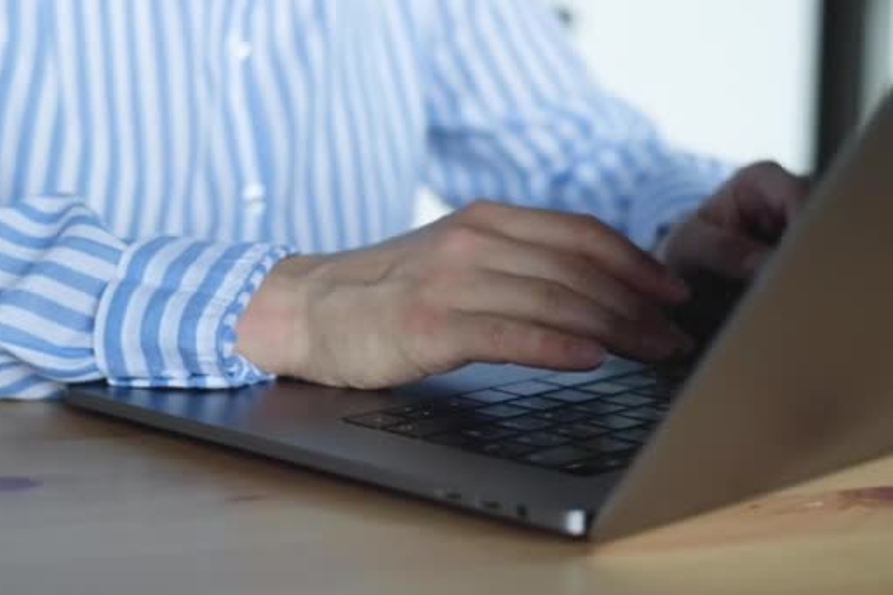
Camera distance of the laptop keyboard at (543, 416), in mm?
1038 mm from the camera.

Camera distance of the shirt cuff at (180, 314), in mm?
1158 mm from the camera.

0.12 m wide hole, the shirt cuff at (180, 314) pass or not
Yes.

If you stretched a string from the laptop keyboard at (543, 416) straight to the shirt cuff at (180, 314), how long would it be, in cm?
I get 20.8 cm.

